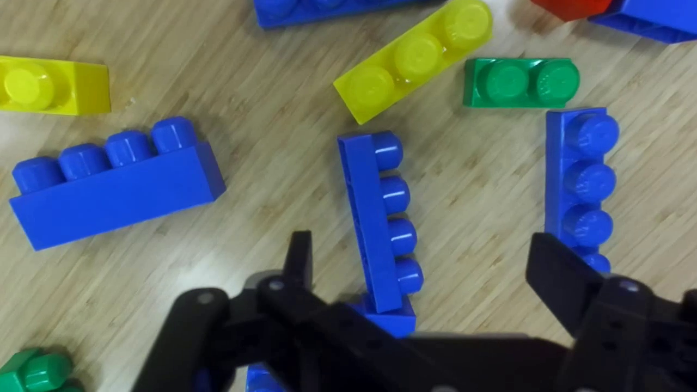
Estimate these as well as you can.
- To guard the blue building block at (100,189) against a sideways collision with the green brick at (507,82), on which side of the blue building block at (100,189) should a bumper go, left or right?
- Right
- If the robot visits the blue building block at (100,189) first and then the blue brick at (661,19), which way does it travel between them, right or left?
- Right
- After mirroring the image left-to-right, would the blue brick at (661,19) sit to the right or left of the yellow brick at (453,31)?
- Left
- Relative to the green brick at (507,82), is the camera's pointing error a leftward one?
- Yes
